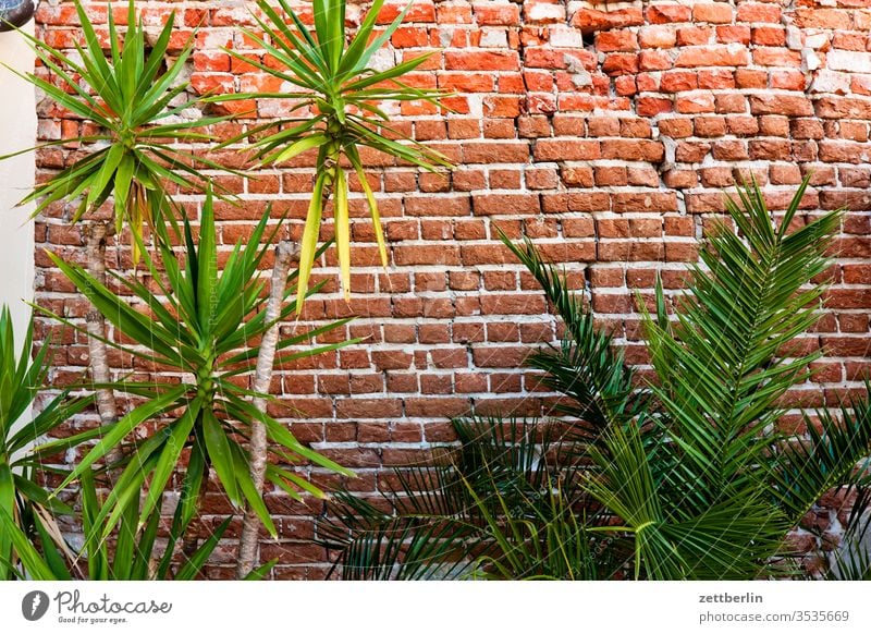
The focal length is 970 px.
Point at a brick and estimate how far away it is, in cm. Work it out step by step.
Location: (713, 56)
Endpoints: (677, 57), (748, 55)
Span in the image = √((748 − 677)² + (57 − 55)²) = 71 px
Physical span ≈ 24.6 cm
Depth = focal length × physical span ÷ span in the image = 970 × 24.6 ÷ 71 = 336.1 cm
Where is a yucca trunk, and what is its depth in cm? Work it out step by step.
Location: (259, 402)
Endpoints: (243, 575), (282, 242)
Span in the image = √((282 − 243)² + (575 − 242)²) = 335 px
Physical span ≈ 99.1 cm
Depth = focal length × physical span ÷ span in the image = 970 × 99.1 ÷ 335 = 286.9 cm
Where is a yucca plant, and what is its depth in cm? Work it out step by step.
Location: (216, 363)
Endpoints: (186, 523), (209, 193)
Span in the image = √((209 − 186)² + (523 − 193)²) = 331 px
Physical span ≈ 95.7 cm
Depth = focal length × physical span ÷ span in the image = 970 × 95.7 ÷ 331 = 280.5 cm
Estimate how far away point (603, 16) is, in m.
3.395
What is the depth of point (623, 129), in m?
3.386
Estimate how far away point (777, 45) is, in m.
3.376
